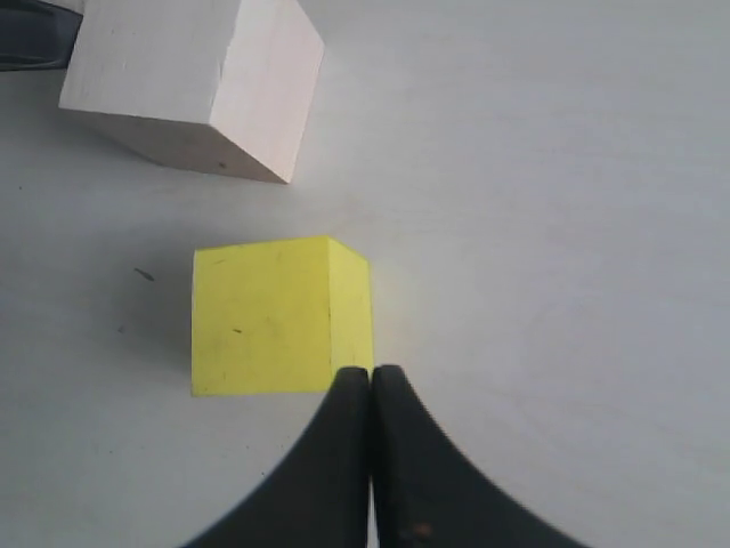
(1) If the large cube located at column 201, row 85 were pushed sideways toward the image's nearest edge, would it go left or right?
Solution: left
(2) With columns numbered from the right edge, is the column shift that would bring the large cube located at column 201, row 85 to the centre negative or positive?
Solution: negative
